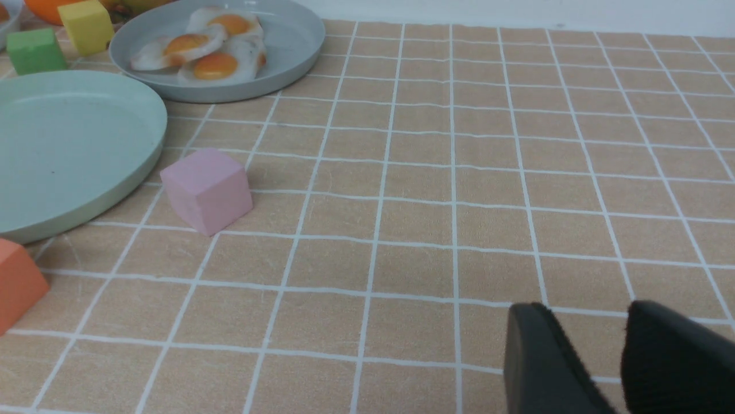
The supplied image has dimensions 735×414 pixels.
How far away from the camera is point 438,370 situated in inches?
9.85

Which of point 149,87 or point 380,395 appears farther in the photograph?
point 149,87

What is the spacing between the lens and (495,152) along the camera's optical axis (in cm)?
37.7

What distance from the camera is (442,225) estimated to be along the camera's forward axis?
0.323 metres

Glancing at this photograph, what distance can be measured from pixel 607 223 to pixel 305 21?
1.100 ft

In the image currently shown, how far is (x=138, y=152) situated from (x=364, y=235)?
17.8 centimetres

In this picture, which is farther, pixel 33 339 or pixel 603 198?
pixel 603 198

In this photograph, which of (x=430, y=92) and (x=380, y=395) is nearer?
(x=380, y=395)

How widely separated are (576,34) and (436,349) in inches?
15.50

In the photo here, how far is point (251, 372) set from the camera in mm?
249

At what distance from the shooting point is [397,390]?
9.57 inches

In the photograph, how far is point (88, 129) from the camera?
1.280 feet

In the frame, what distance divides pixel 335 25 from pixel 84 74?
0.779 feet

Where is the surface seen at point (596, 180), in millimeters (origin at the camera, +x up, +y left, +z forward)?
(24, -148, 354)

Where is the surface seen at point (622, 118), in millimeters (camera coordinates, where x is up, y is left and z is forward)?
(77, -191, 410)

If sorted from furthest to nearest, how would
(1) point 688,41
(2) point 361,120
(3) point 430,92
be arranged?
(1) point 688,41 → (3) point 430,92 → (2) point 361,120

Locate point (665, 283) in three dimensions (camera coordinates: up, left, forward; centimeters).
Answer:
(-3.7, -15.9, 29.0)

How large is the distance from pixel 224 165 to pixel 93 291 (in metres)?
0.099

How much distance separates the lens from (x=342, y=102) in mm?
426

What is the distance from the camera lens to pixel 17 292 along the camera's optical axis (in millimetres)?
265

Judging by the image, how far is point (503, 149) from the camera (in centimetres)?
38.0

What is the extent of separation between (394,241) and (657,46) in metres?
0.365

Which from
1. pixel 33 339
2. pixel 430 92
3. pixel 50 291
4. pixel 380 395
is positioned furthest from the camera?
pixel 430 92
